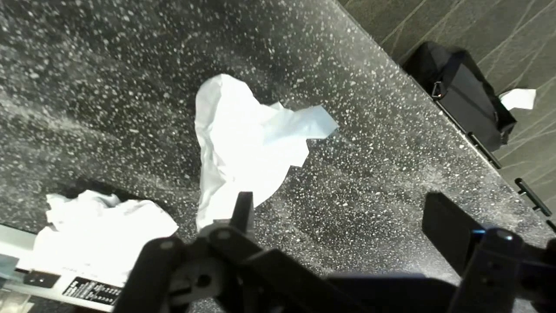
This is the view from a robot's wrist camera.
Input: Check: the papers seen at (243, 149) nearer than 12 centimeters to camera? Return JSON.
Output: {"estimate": false}
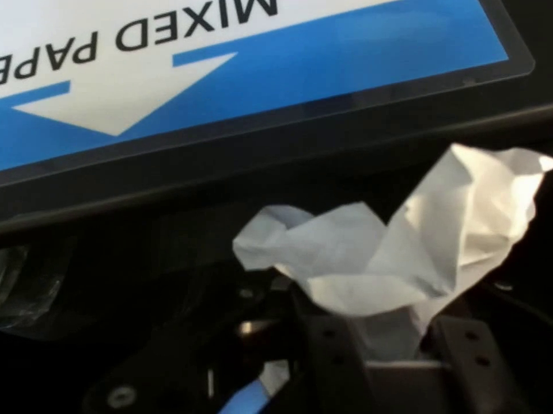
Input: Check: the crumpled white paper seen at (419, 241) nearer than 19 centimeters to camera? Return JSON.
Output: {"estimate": true}
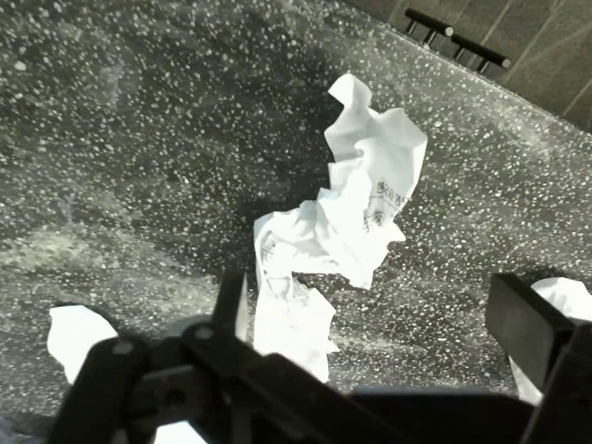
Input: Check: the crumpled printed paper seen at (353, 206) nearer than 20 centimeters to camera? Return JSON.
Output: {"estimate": false}
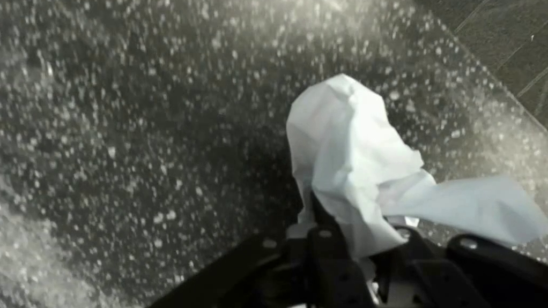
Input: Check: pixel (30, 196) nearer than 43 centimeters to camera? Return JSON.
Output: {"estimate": true}
